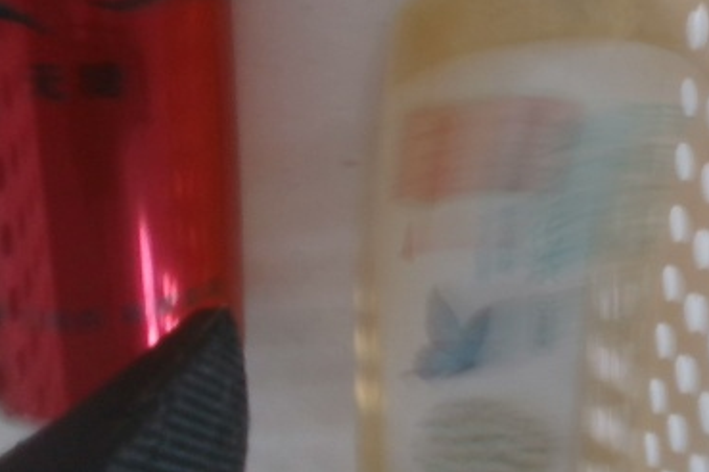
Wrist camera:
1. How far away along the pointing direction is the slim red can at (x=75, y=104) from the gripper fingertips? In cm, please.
Approx. 7.1 cm.
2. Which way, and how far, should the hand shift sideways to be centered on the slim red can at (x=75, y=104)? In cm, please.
Left 8.9 cm.
